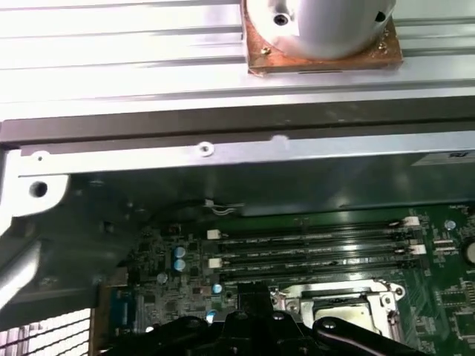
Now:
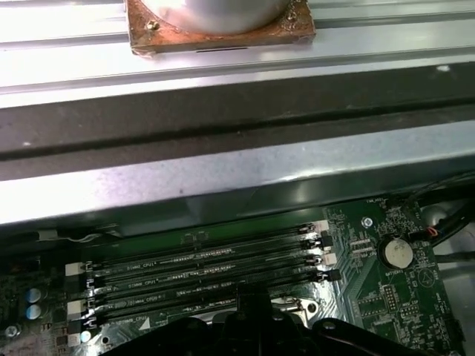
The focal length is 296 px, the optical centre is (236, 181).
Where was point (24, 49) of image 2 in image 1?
[165, 66]
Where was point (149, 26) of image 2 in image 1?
[263, 51]
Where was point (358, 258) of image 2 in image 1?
[441, 255]
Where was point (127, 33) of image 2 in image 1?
[244, 56]
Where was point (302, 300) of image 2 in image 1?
[391, 284]
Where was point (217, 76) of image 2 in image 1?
[316, 93]
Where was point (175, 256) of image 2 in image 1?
[285, 235]
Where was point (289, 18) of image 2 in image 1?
[380, 47]
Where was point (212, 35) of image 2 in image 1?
[314, 60]
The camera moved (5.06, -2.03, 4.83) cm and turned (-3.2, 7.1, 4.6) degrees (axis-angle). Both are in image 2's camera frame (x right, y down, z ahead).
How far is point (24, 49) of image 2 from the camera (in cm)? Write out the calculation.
Match in image 1: (165, 66)
Lens distortion: small
With the camera's turn undone = (165, 66) rotated by (3.2, -7.1, -4.6) degrees = (112, 49)
Parallax in x = 112 − 24 = 88 px
Pixels from centre = 112 − 236 = -124 px
Depth = (focal length × move right − pixels from centre × move ahead) ÷ parallax = (296 × 5.06 − (-124) × 4.83) ÷ 88 = (1497.76 − (-598.92)) ÷ 88 = 2096.68 ÷ 88 = 23.8 cm
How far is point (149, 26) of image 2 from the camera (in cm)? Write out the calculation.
Match in image 1: (263, 51)
Lens distortion: small
With the camera's turn undone = (263, 51) rotated by (3.2, -7.1, -4.6) degrees = (215, 31)
Parallax in x = 215 − 149 = 66 px
Pixels from centre = 215 − 236 = -21 px
Depth = (focal length × move right − pixels from centre × move ahead) ÷ parallax = (296 × 5.06 − (-21) × 4.83) ÷ 66 = (1497.76 − (-101.43)) ÷ 66 = 1599.19 ÷ 66 = 24.2 cm
